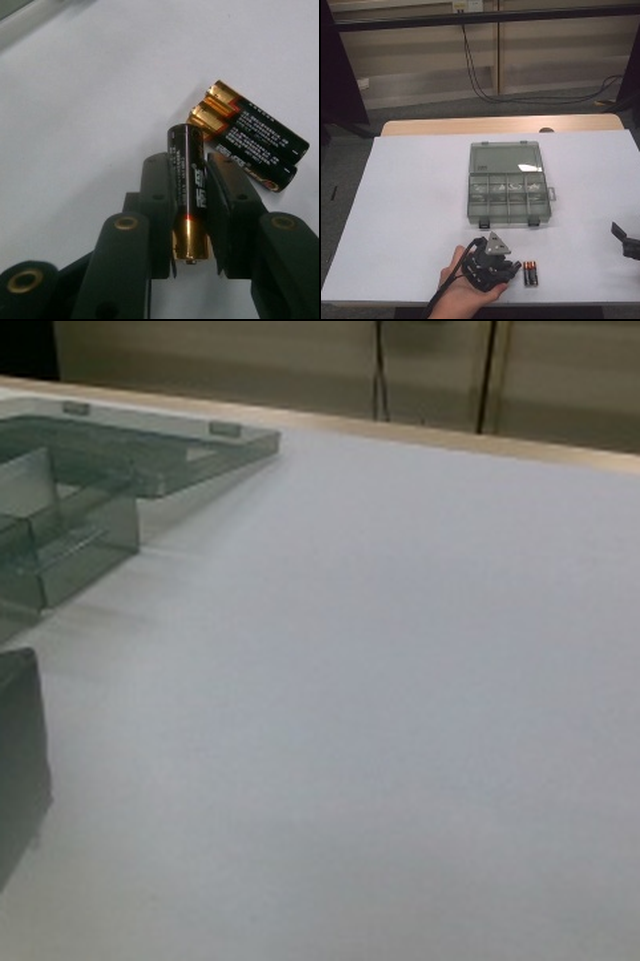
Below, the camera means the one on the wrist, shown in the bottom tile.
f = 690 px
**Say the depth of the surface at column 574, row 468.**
around 39.5 centimeters

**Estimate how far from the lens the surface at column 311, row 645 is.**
around 24.7 centimeters

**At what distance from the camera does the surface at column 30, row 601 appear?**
around 24.8 centimeters

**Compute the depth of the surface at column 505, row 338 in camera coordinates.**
around 142.3 centimeters

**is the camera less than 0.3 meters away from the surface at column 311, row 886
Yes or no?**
yes

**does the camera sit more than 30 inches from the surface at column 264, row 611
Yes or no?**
no

